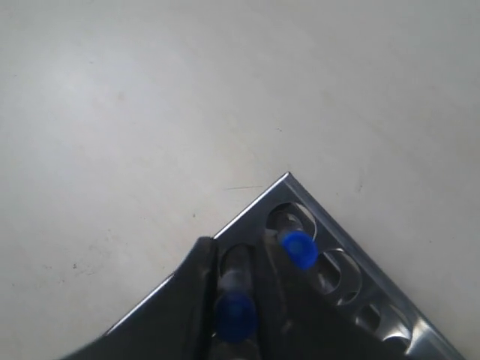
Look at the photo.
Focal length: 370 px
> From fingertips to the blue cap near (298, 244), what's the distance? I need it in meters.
approx. 0.021 meters
